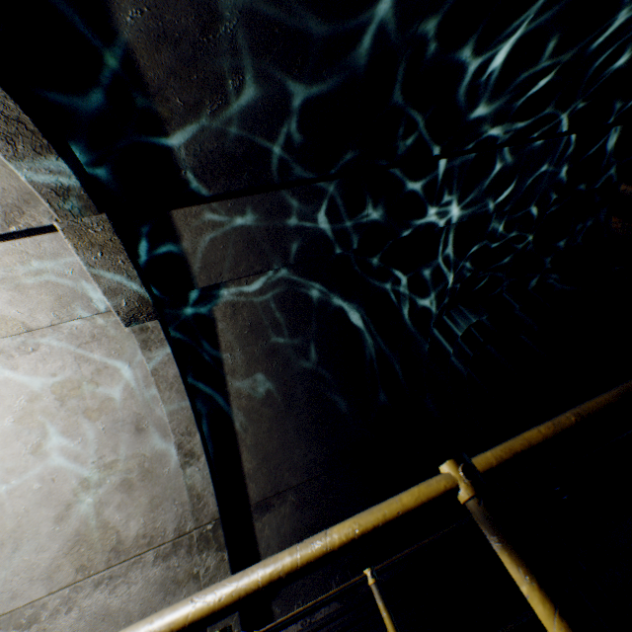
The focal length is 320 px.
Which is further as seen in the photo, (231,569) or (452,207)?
(452,207)

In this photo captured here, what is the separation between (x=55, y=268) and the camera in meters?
2.47

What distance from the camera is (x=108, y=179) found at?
2.25 meters

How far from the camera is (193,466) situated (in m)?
3.21

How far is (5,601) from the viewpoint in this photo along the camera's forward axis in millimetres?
2812

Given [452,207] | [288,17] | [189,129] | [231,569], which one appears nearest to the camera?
[288,17]

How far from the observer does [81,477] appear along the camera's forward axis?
126 inches

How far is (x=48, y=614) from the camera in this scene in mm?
2789

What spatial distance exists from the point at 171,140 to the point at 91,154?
0.51 m

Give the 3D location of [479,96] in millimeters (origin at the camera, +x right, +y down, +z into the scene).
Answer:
(1458, -1960, 2818)

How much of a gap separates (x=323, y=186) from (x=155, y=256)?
1.60 m

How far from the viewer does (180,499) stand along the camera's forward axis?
3.29m

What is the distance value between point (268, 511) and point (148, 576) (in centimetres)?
119

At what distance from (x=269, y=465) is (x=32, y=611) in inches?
91.2

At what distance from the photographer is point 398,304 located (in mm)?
4129

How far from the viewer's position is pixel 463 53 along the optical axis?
92.0 inches

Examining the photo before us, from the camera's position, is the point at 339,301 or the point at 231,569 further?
the point at 339,301

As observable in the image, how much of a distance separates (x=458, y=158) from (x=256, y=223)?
2.18m

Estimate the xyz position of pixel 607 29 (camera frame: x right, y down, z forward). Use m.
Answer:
(2.38, -2.34, 2.58)

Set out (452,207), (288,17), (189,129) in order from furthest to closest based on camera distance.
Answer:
(452,207)
(189,129)
(288,17)

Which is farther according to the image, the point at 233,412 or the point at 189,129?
the point at 233,412

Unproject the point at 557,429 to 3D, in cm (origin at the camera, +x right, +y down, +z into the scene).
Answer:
(54, 25, 70)

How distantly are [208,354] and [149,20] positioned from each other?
2.73 m
